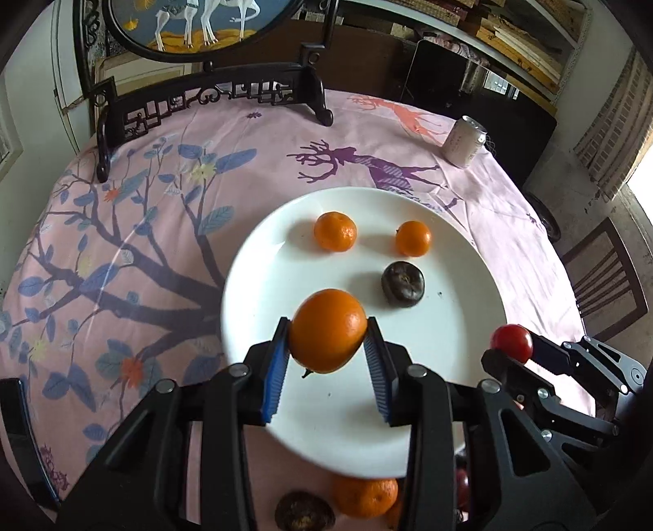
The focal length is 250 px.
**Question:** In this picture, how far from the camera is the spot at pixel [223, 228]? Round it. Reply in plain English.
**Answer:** In camera coordinates, the spot at pixel [223, 228] has a depth of 0.23 m.

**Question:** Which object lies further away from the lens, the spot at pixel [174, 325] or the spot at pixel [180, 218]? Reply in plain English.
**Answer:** Of the two, the spot at pixel [174, 325] and the spot at pixel [180, 218], the farther is the spot at pixel [180, 218].

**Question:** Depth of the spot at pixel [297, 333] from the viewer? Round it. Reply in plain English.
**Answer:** In this image, the depth of the spot at pixel [297, 333] is roughly 0.10 m.

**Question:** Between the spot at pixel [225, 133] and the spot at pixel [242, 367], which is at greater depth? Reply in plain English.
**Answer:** Out of the spot at pixel [225, 133] and the spot at pixel [242, 367], the one further from the camera is the spot at pixel [225, 133].

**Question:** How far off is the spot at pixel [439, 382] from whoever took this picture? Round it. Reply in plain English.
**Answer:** The range from the camera to the spot at pixel [439, 382] is 0.07 m.

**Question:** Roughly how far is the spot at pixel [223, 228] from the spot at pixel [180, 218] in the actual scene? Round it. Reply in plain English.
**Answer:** The vector from the spot at pixel [223, 228] to the spot at pixel [180, 218] has a length of 0.05 m.

